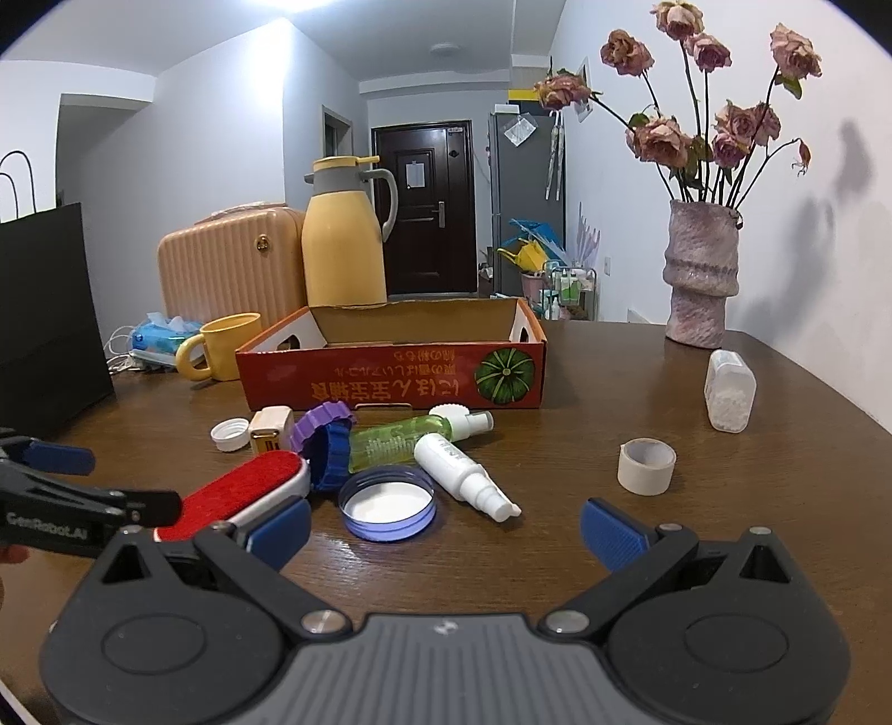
Q: From the camera's spot, on which side of the tape roll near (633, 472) should I tell someone to look for the blue-rimmed lid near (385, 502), right or left?
A: Left.
Q: Sweeping sideways from the photo's centre, which direction gets you to the tape roll before you hit the edge, left or right?
A: Right.
